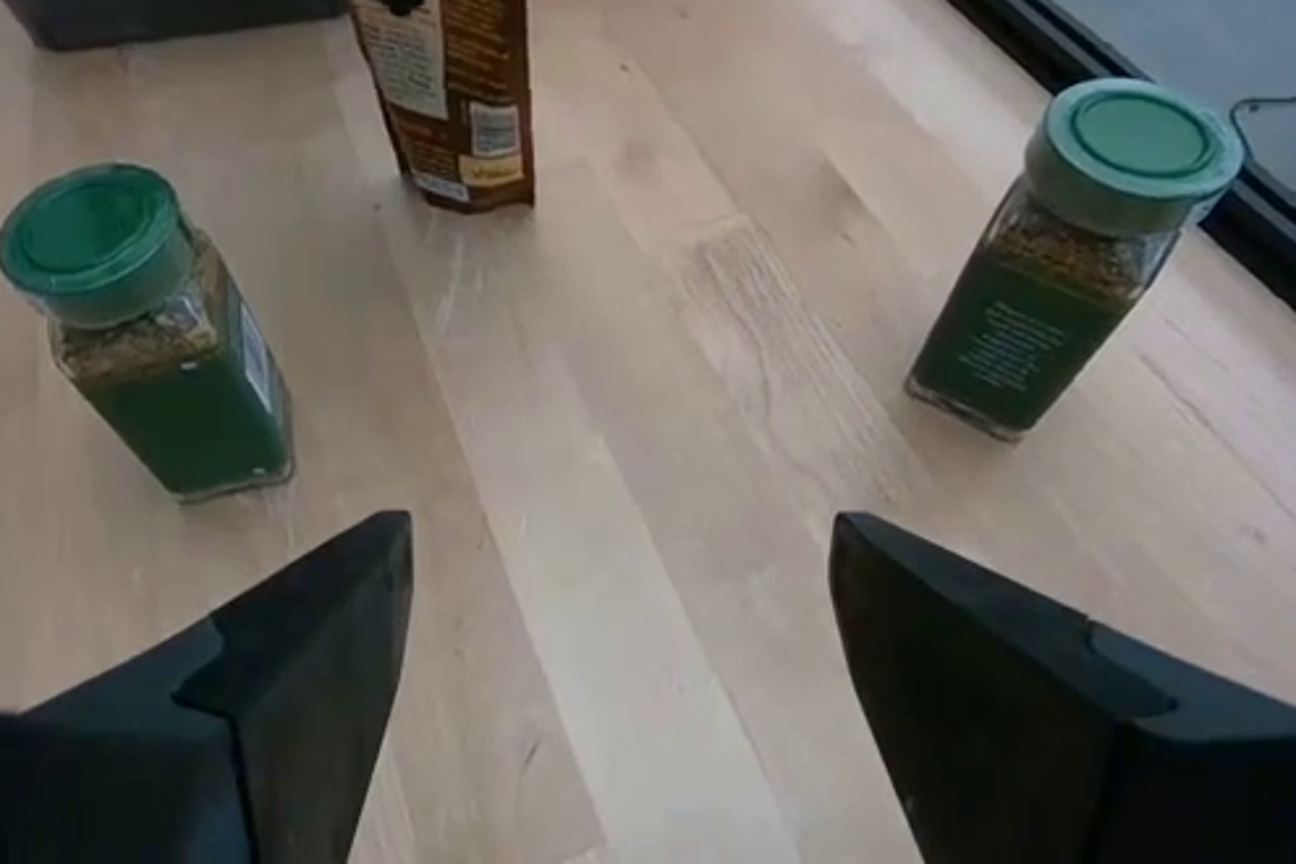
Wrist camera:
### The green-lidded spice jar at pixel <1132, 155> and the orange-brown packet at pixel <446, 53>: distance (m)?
0.208 m

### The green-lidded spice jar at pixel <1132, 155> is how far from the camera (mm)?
203 mm

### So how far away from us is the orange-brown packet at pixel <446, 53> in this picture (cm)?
29.6 cm

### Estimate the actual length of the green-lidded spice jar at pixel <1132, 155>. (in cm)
11.0 cm

